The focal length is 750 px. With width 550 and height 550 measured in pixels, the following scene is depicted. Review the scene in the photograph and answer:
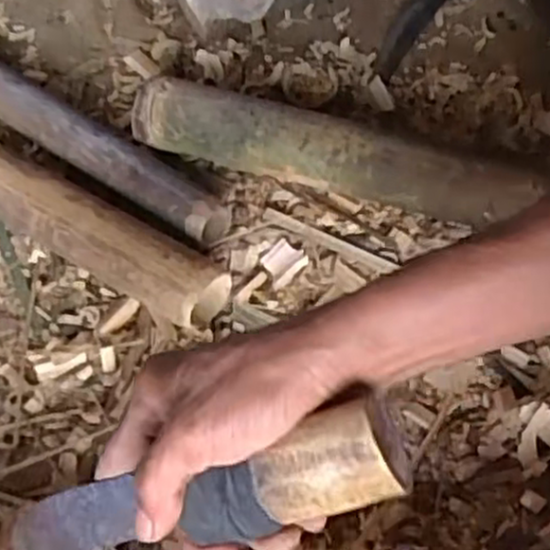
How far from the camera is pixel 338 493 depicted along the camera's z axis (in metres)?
0.34

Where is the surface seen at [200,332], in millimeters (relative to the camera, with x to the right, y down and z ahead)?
(-57, 43, 612)

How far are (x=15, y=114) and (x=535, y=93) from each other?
48.3 cm

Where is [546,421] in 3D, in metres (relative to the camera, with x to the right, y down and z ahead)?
(0.196, 0.104, 0.534)

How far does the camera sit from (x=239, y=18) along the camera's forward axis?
2.503 feet

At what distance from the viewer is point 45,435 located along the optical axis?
0.59 metres

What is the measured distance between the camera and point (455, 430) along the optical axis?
558 millimetres

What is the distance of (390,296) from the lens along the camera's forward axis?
1.144ft

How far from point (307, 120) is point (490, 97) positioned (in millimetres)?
190

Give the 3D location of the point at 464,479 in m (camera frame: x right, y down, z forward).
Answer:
(0.135, 0.143, 0.535)

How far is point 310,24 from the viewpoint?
0.76 m

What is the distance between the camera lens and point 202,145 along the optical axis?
651mm

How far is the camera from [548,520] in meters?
0.52

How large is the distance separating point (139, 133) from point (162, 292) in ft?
0.55

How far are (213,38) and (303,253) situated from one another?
26.0cm

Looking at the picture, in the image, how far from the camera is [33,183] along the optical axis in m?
0.64
